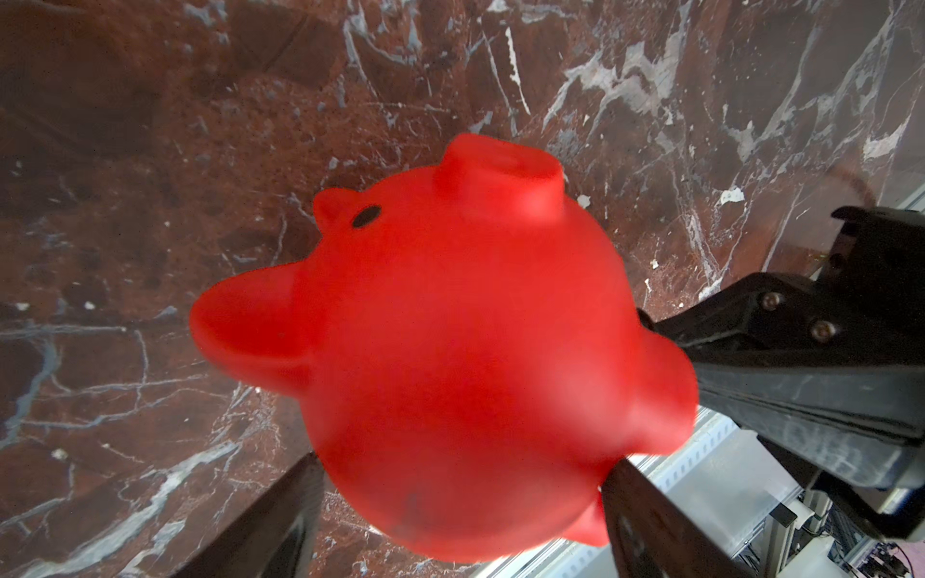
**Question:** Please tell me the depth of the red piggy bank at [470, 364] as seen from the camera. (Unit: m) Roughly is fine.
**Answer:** 0.07

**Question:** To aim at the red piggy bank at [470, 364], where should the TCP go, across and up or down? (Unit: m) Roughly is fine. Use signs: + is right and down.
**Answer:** 0.00, -0.04

